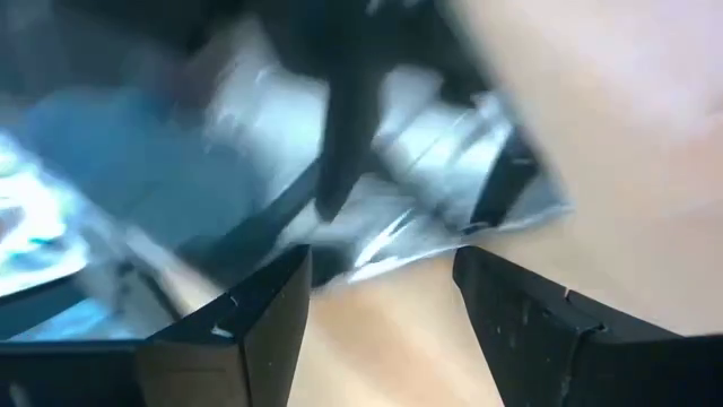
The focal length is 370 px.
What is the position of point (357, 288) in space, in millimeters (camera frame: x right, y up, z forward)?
(-1, -30, 132)

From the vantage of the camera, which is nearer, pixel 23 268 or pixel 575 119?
pixel 575 119

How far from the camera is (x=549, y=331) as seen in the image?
0.070 metres

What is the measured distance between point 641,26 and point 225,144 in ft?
0.400

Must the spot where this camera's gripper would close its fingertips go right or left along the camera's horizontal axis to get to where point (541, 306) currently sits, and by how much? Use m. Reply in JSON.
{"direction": "right", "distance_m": 0.025}

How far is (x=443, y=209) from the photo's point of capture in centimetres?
11.5

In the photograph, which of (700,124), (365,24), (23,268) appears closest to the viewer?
(700,124)

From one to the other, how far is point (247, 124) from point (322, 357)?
3.64 inches

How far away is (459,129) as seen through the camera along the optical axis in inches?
4.22

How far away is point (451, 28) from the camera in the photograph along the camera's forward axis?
10.1 cm

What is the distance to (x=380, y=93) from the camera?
112 mm

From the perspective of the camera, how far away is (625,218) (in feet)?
0.292

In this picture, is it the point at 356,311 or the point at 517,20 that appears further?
the point at 356,311

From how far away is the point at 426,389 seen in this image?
0.128 metres

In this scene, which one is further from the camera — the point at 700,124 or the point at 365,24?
the point at 365,24

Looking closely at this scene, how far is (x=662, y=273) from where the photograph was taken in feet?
0.286

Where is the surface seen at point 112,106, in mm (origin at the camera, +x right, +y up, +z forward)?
(-94, 37, 137)

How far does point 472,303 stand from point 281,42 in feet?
0.323

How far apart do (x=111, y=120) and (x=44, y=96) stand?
28mm

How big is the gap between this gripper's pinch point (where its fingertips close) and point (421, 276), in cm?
1.7

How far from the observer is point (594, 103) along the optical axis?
3.41 inches

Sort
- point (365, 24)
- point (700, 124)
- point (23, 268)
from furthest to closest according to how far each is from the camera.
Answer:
point (23, 268)
point (365, 24)
point (700, 124)

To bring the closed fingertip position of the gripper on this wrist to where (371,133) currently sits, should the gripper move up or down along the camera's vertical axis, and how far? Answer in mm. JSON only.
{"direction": "up", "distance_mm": 41}

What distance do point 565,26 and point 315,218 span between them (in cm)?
9.1

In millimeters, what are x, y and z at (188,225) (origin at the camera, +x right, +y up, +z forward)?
(-68, -8, 144)

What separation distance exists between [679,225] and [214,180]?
13.8 cm

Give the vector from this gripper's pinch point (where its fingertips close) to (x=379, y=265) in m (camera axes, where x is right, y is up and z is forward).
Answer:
(-0.004, -0.002, 0.018)
